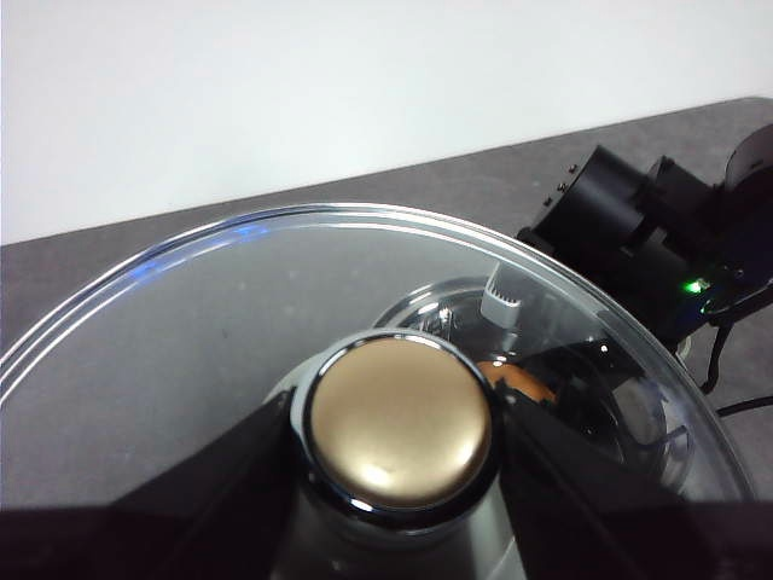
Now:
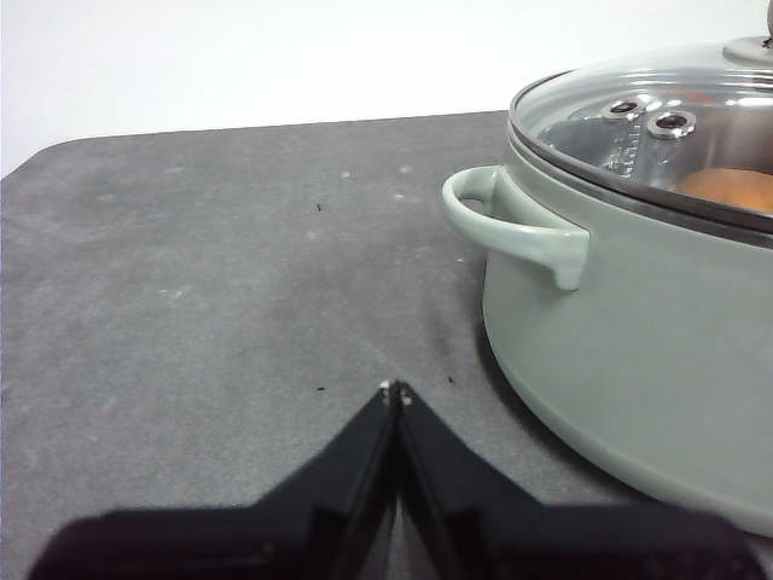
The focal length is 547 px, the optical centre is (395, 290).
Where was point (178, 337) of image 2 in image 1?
hidden
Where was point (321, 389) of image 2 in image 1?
hidden
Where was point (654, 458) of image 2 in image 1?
out of view
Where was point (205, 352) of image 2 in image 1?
hidden
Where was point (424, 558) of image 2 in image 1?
on the gripper
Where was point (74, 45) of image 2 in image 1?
out of view
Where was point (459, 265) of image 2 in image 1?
hidden
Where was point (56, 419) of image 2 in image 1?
out of view
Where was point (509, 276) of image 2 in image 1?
hidden
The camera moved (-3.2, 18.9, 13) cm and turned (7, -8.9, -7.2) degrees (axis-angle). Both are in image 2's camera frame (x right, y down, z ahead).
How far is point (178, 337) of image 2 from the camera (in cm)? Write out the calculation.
Match in image 1: hidden, so can't triangulate
Depth ≈ 35.4 cm
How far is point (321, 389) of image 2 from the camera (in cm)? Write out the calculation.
Match in image 1: hidden, so can't triangulate
Depth ≈ 31.1 cm
